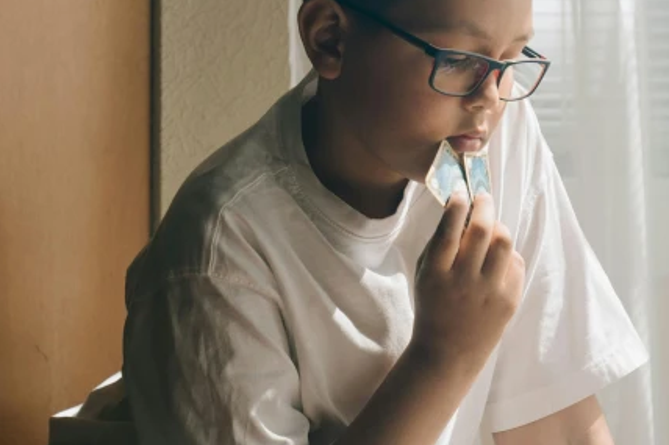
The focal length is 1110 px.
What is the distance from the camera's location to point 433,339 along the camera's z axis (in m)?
0.96

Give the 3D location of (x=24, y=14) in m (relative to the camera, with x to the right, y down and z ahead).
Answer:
(-0.40, -0.27, 1.43)

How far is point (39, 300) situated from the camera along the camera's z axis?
4.84ft

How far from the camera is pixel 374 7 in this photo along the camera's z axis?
100cm

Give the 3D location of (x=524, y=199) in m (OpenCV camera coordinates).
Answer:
(0.20, -0.03, 1.18)

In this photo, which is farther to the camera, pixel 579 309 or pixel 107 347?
pixel 107 347

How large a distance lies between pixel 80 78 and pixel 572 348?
736 mm

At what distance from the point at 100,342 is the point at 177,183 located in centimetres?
24

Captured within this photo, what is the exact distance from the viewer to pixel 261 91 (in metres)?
1.57

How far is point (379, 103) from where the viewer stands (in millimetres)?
1003

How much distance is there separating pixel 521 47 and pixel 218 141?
0.64m

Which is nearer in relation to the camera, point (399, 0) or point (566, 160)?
point (399, 0)

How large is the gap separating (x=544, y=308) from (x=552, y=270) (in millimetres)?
41

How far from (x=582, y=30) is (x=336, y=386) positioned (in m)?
0.73

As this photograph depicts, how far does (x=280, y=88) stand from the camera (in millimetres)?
1571

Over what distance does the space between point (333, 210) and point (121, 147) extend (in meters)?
0.57

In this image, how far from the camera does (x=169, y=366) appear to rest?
3.10 ft

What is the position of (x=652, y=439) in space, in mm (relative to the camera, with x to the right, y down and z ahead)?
(440, 301, 1556)

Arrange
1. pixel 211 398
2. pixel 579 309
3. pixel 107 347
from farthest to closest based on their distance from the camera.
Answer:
pixel 107 347 → pixel 579 309 → pixel 211 398

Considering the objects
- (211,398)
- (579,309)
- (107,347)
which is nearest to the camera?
(211,398)

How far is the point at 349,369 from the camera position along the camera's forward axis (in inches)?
41.5

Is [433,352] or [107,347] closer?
[433,352]

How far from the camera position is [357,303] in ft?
3.46
